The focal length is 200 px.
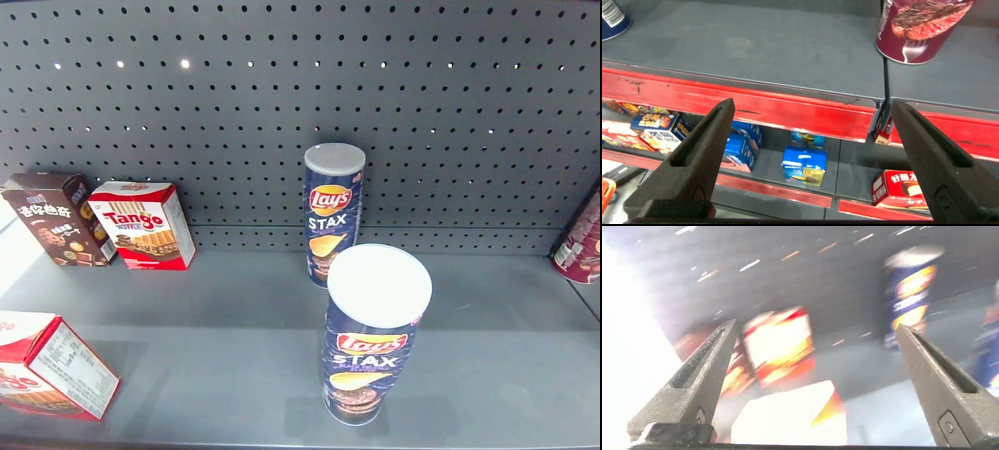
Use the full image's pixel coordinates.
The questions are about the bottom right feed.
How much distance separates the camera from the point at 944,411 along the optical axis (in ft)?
0.256

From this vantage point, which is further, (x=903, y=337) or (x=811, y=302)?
(x=811, y=302)

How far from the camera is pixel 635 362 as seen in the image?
0.174m

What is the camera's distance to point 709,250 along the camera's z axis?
0.514ft

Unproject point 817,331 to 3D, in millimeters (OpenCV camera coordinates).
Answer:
(22, -11, 258)

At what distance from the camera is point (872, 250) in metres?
0.223

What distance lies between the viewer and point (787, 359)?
33.1 cm

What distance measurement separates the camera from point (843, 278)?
21.6 centimetres

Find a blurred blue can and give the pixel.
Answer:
(909, 294)

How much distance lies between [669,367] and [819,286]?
0.534 ft

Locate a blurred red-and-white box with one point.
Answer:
(779, 344)

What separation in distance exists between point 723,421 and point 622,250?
0.578 ft

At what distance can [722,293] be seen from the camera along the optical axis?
0.175 m

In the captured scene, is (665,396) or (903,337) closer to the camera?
(665,396)

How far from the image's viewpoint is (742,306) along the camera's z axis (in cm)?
19.1

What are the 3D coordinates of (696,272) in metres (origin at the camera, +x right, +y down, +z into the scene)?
(-0.082, -0.054, 0.161)

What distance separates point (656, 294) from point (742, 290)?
0.068 metres

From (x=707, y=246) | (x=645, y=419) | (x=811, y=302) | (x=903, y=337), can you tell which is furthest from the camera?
(x=811, y=302)
